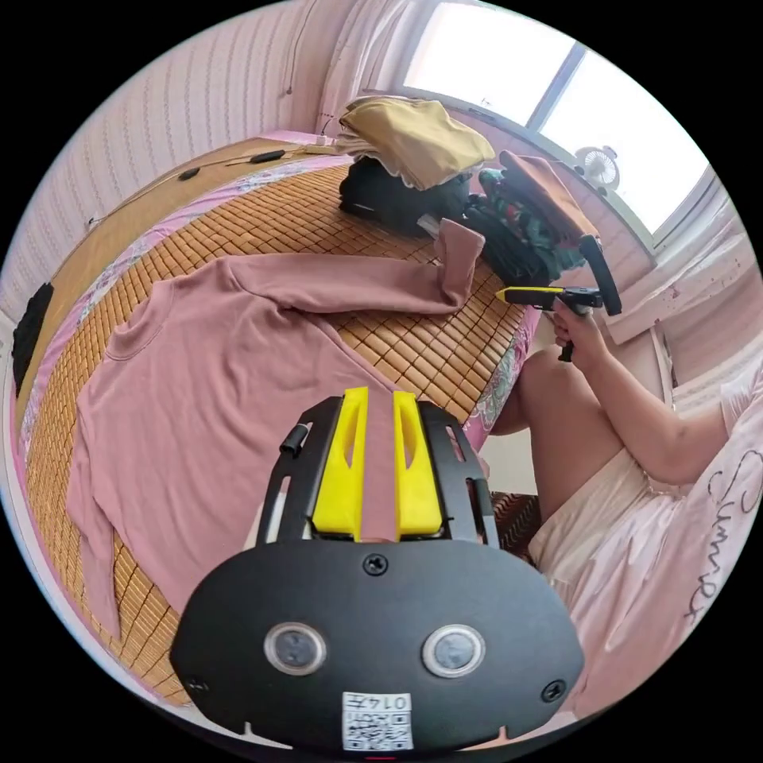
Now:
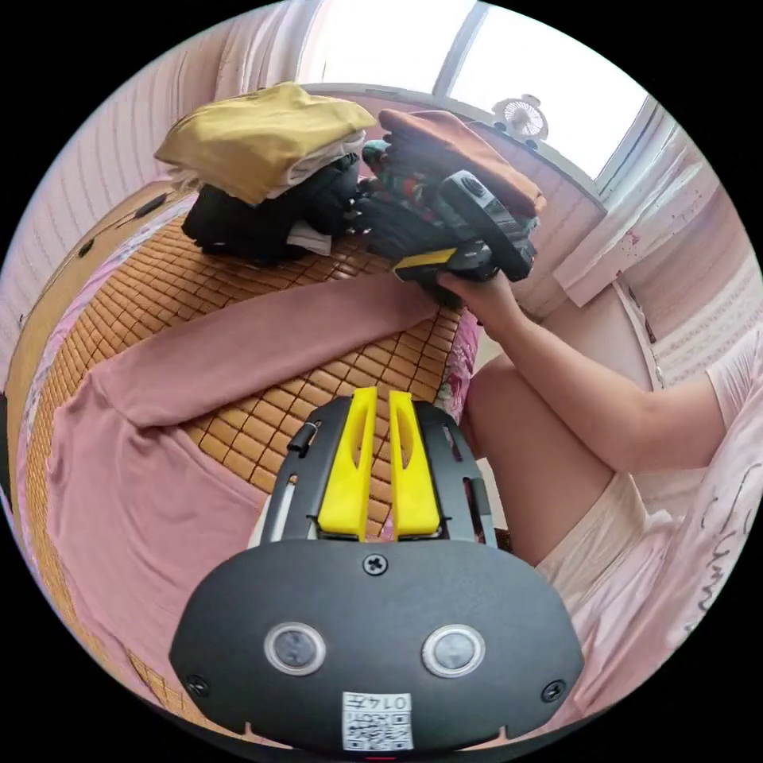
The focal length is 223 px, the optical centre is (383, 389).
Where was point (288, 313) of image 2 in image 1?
[417, 270]
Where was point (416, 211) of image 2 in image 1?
[510, 228]
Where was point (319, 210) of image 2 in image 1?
[445, 208]
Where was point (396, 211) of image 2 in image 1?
[496, 224]
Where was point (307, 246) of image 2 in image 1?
[428, 230]
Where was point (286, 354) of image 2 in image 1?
[416, 295]
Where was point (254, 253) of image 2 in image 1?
[389, 222]
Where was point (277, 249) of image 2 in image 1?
[408, 225]
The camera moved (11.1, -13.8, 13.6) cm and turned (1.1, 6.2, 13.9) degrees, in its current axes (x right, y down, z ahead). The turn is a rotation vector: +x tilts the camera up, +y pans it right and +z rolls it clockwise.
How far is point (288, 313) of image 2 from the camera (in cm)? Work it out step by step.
Same point in image 1: (417, 270)
Lens distortion: too large to triangulate
Depth ≈ 32.3 cm
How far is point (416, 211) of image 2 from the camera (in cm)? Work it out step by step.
Same point in image 1: (510, 228)
Lens distortion: too large to triangulate
Depth ≈ 32.8 cm
